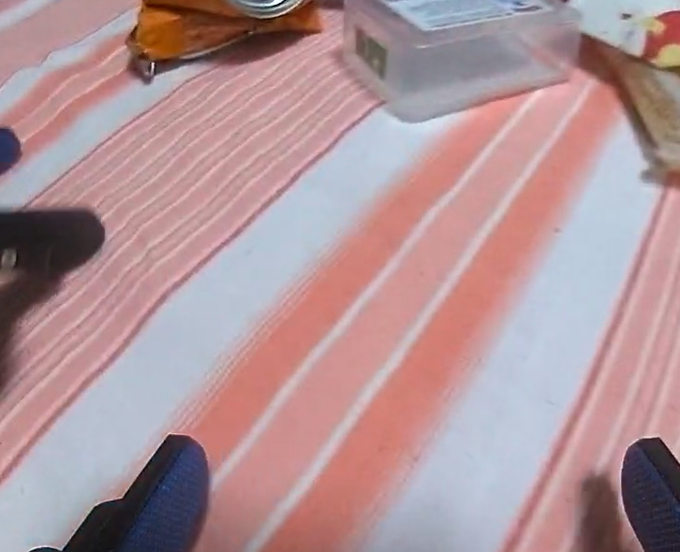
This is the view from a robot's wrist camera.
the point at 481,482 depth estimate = 122 mm
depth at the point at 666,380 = 132 mm
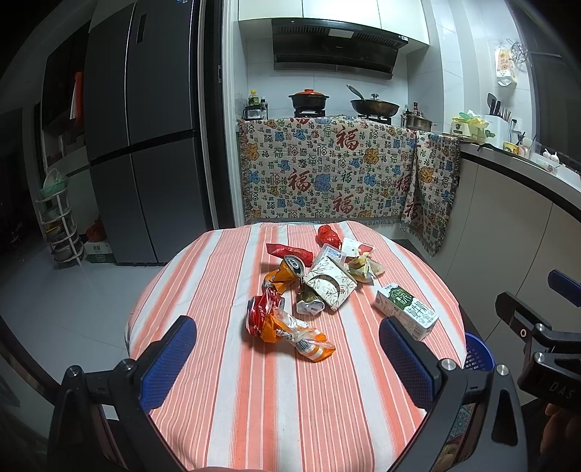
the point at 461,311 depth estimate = 788 mm
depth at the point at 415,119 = 920 mm
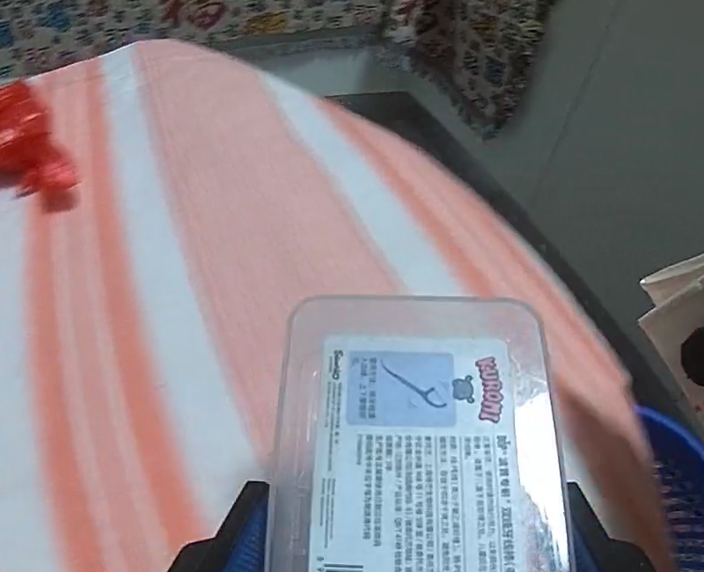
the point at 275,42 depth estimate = 927 mm
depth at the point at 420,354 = 107 mm
